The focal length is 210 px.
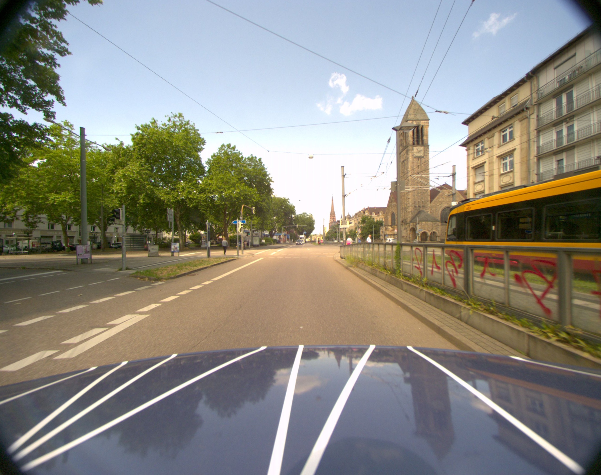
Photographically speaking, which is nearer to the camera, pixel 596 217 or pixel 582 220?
pixel 596 217

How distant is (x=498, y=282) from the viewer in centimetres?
721

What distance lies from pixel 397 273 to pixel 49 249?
54.4m

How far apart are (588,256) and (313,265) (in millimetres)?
10299

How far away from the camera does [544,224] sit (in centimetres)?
741

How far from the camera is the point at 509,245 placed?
8626mm

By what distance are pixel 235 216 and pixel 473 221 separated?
149ft

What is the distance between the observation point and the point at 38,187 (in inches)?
1077

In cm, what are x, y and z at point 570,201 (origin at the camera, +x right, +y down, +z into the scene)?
(849, -120, 667)

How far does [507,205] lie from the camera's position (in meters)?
8.73

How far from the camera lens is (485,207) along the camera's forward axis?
32.3 feet

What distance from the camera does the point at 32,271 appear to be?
1260cm

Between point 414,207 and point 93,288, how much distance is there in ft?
257

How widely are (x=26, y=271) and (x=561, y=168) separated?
4220cm

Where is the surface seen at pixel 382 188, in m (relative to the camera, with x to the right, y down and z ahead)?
(7.26, -4.58, 19.03)

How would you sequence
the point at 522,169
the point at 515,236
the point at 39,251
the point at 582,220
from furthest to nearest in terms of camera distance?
1. the point at 39,251
2. the point at 522,169
3. the point at 515,236
4. the point at 582,220

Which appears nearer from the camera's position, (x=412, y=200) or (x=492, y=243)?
(x=492, y=243)

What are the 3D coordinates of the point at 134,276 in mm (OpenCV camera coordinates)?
(-7671, 1682, 9664)

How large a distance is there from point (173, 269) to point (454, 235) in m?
15.9

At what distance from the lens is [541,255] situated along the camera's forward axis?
293 inches

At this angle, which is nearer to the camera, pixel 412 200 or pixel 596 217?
pixel 596 217

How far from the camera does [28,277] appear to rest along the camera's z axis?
10.5 meters

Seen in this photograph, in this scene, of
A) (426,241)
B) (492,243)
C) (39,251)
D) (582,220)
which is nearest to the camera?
(582,220)
